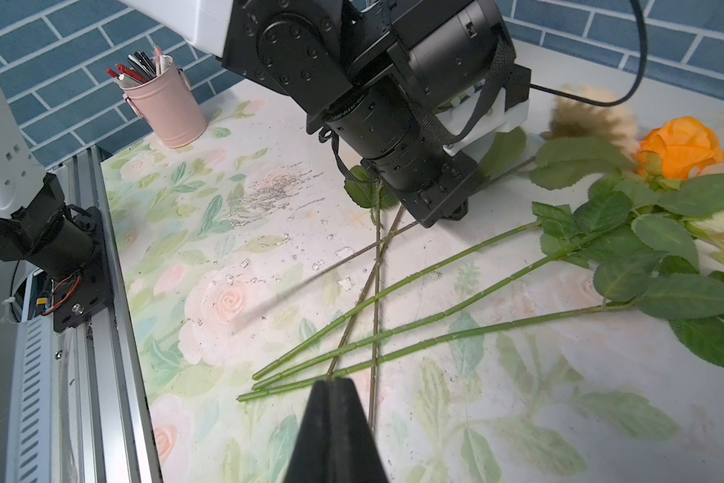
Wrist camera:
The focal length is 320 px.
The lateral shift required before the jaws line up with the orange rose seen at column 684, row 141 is 33cm to the right.
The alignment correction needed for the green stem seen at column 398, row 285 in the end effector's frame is 7cm to the right and 12cm down.
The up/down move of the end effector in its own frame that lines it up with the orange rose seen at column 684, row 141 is 1cm up.
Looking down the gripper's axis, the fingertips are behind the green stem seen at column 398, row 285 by 19cm.
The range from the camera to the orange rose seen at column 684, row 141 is 30cm.
